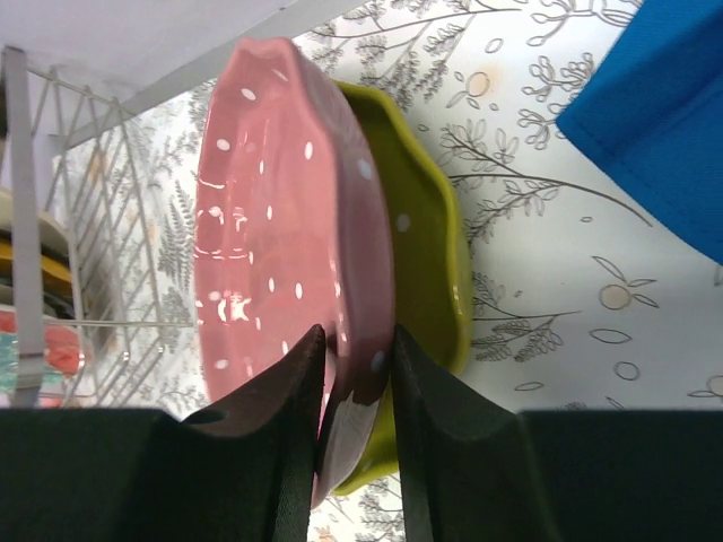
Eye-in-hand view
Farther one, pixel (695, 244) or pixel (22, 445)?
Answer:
pixel (695, 244)
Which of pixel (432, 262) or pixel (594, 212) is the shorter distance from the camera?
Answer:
pixel (594, 212)
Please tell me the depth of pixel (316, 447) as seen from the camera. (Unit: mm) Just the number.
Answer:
118
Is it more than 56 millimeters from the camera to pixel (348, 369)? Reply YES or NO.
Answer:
YES
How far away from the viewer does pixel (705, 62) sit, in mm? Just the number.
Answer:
95
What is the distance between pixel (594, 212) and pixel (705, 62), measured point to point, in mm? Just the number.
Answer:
50
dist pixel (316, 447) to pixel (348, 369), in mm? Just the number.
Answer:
22
